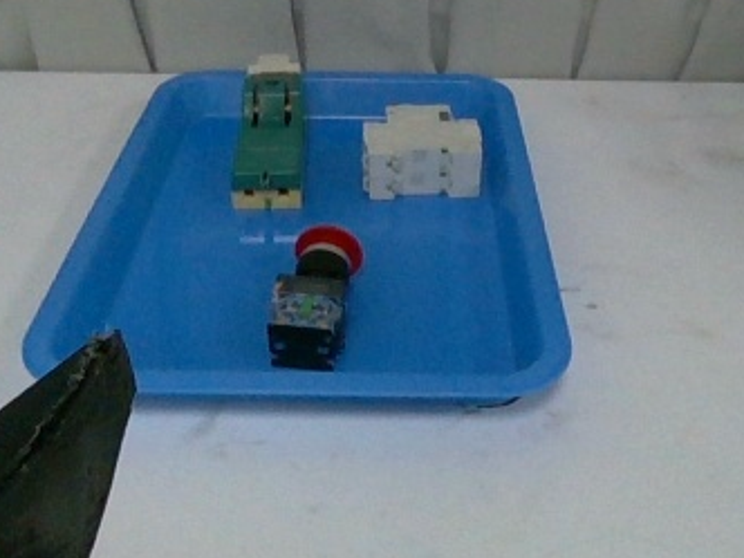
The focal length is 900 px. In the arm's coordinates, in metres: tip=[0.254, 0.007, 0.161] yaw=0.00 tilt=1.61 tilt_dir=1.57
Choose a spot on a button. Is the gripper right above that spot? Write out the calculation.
Button: at (312, 301)
Where the gripper would land: below the image
Offset right in the image ≈ -0.048 m
Offset up in the image ≈ 0.293 m
Image right, in the arm's axes = (cos(yaw), sin(yaw)) = (cos(0.00), sin(0.00)) = (1.000, 0.000)
Image up, in the arm's axes = (-sin(yaw), cos(yaw)) = (0.000, 1.000)
Move = offset right × image right + offset up × image up = -0.048 × (1.000, 0.000) + 0.293 × (0.000, 1.000) = (-0.048, 0.293) m
New position = tip + move = (0.254, 0.007) + (-0.048, 0.293) = (0.206, 0.300) m
Length of the move = √((-0.048)² + 0.293²) = 0.297 m
Lined up (within 0.02 m)? 0.297 ≥ 0.02, so no
